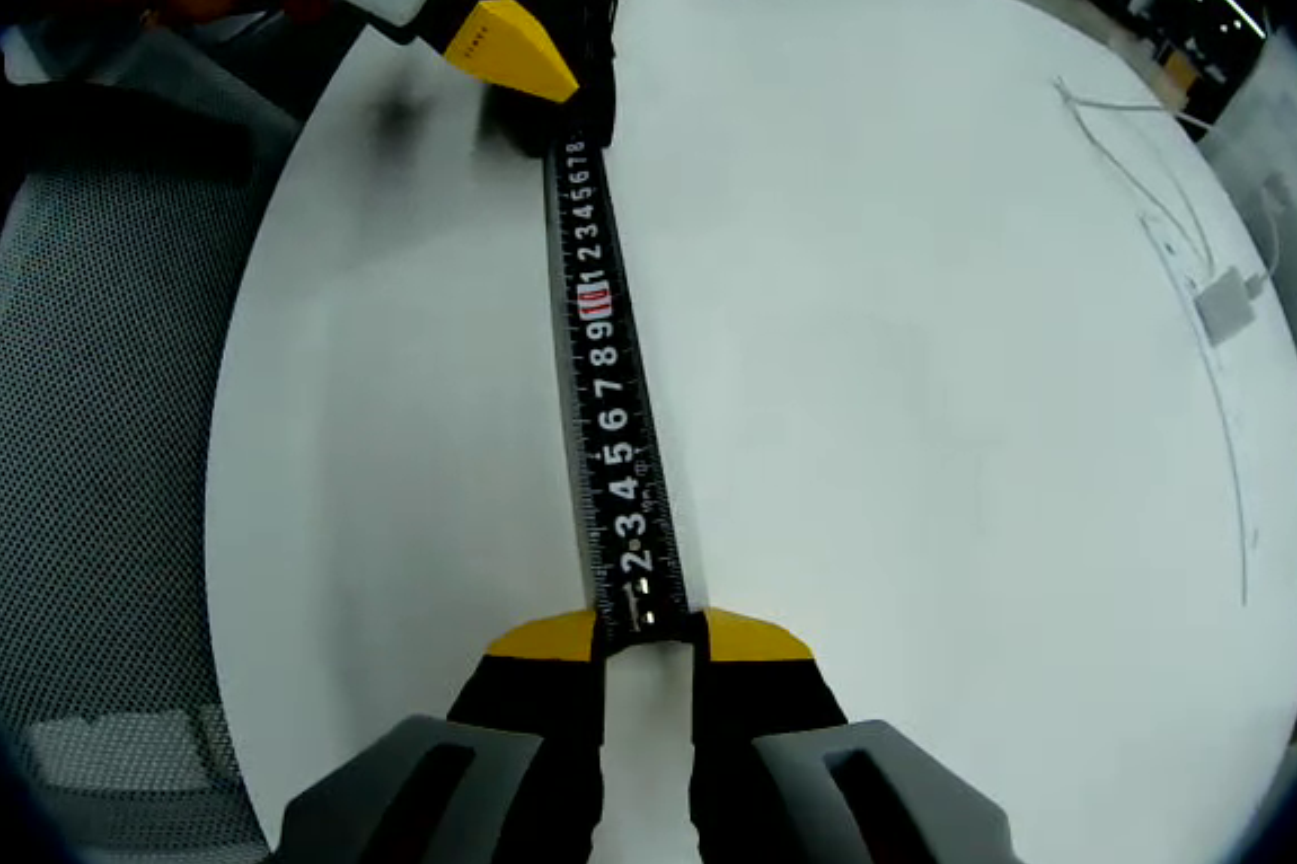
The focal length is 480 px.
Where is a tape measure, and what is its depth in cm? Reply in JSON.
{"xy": [623, 499], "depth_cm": 11.8}
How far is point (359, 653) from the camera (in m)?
0.117
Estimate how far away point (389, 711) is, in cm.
11.0
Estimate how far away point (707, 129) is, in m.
0.195
